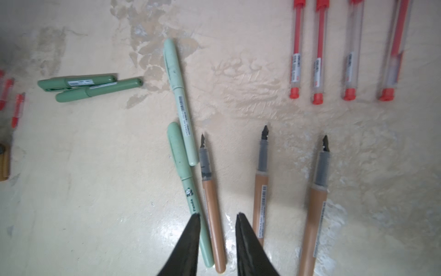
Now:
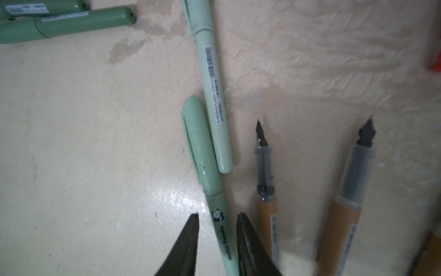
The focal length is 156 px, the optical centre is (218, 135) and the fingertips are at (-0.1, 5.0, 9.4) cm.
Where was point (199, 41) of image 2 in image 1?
[175, 93]
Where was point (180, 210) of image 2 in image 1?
[167, 198]
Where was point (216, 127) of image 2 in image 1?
[186, 138]
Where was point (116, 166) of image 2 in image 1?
[126, 172]
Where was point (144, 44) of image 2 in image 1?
[146, 96]
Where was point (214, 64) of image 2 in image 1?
[184, 104]
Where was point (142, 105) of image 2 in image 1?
[145, 131]
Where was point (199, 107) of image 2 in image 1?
[177, 127]
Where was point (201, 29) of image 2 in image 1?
[176, 87]
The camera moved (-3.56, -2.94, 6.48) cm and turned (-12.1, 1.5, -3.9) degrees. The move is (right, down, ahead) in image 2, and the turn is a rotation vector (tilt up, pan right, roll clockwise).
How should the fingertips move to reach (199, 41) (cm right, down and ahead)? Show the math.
Match in image 1: (175, 93)
Lens distortion: small
Corrected for the turn = (175, 93) rotated by (12.1, -1.5, 3.9) degrees = (171, 51)
Shift in x = 171 - 199 = -28 px
Pixels from centre = 171 - 218 = -47 px
Depth = (focal length * move right - pixels from centre * move ahead) / shift = (156 * (-3.56) - (-47) * 6.48) / (-28) = (-555.36 - (-304.56)) / (-28) = -250.8 / (-28) = 9.0 cm
Right of the camera ~ -1.1 cm
Down from the camera ~ -5.0 cm
From the fingertips = (right, down, depth) - fingertips = (-1.1, -5.0, 9.0) - (-0.1, 5.0, 9.4) = (-1.0, -10.0, -0.4) cm
Would the fingertips close on that exact spot? no
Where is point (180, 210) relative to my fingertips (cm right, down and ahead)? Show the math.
Match in image 1: (167, 198)
Lens distortion: small
Corrected for the turn = (167, 198) rotated by (12.1, -1.5, 3.9) degrees = (163, 159)
Shift in y = 159 - 210 = -51 px
Pixels from centre = 159 - 135 = 24 px
Depth = (focal length * move down - pixels from centre * move ahead) / shift = (156 * (-2.94) - 24 * 6.48) / (-51) = (-458.64 - 155.52) / (-51) = -614.16 / (-51) = 12.0 cm
Right of the camera ~ -2.9 cm
Down from the camera ~ 5.5 cm
From the fingertips = (right, down, depth) - fingertips = (-2.9, 5.5, 12.0) - (-0.1, 5.0, 9.4) = (-2.8, 0.5, 2.6) cm
Would the fingertips close on that exact spot? no
